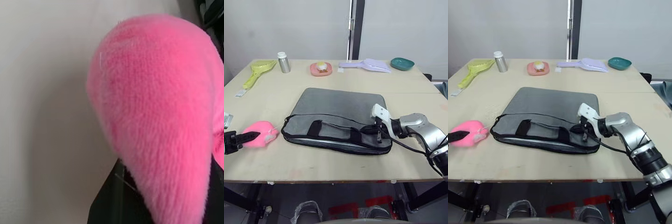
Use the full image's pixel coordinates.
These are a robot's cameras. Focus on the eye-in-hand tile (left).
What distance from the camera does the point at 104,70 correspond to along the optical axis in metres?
0.07

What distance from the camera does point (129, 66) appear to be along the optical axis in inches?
2.68

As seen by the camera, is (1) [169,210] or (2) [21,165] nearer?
(1) [169,210]

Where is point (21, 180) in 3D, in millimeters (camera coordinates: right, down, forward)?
(-34, 26, 113)

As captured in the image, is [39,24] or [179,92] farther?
[39,24]

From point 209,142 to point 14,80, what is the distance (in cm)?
9.1

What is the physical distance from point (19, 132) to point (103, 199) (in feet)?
0.22

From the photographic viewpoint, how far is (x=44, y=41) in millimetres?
138

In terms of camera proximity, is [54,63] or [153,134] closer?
[153,134]

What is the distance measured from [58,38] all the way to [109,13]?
3.7cm

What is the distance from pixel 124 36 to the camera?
0.247ft

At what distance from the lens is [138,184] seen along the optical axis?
6.1cm

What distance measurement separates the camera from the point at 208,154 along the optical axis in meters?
0.06

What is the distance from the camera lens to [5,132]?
0.382 feet

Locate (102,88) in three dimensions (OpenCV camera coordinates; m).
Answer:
(-0.002, -0.006, 0.073)

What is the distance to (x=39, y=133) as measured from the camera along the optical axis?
0.399 feet
